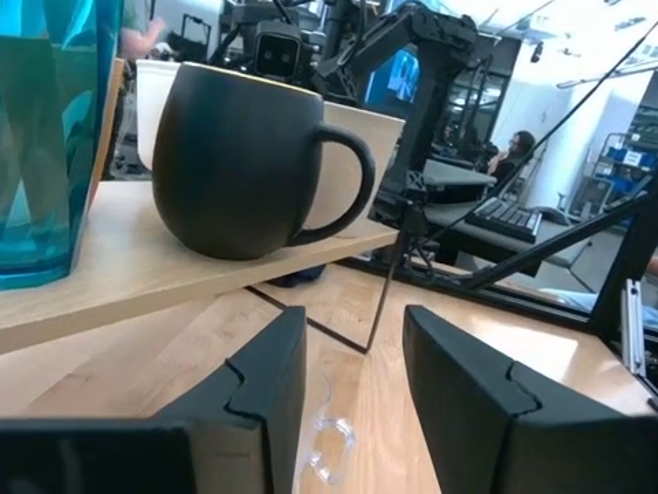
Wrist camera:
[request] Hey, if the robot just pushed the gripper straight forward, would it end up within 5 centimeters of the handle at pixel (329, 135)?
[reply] yes
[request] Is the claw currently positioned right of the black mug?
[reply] yes
